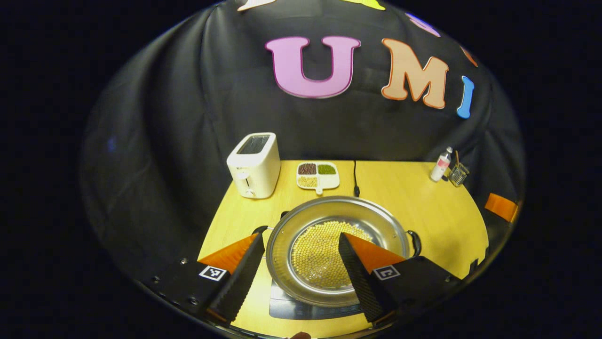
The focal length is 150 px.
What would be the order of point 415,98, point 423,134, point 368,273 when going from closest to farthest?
point 368,273 < point 415,98 < point 423,134

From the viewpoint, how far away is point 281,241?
0.268 m

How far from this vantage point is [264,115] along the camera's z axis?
0.499 m

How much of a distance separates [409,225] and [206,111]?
0.856 meters

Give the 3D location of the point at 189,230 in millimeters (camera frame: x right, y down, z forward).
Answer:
(-443, 254, 426)

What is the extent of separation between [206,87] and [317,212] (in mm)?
622

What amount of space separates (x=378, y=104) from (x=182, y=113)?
2.285 feet

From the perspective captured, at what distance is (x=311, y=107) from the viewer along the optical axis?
475 mm

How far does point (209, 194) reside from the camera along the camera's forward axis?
55.0 cm

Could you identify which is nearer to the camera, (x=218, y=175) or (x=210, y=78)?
(x=210, y=78)

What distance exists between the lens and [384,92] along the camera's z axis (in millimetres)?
395

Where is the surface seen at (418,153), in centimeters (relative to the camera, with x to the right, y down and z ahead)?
(55.2, -10.9, 55.0)

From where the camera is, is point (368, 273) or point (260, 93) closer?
point (368, 273)

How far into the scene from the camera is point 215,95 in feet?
1.410

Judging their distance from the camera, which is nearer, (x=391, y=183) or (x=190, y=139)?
(x=190, y=139)

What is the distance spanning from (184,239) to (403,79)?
3.453 feet

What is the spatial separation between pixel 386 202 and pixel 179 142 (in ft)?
2.481

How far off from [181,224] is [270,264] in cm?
43.5

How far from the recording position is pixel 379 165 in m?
0.609

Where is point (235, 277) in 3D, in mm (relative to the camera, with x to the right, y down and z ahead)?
(-41, 72, 65)

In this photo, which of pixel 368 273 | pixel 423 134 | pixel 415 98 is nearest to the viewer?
pixel 368 273

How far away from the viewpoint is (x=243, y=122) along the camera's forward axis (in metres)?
0.515

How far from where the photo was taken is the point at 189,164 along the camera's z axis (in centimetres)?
44.6
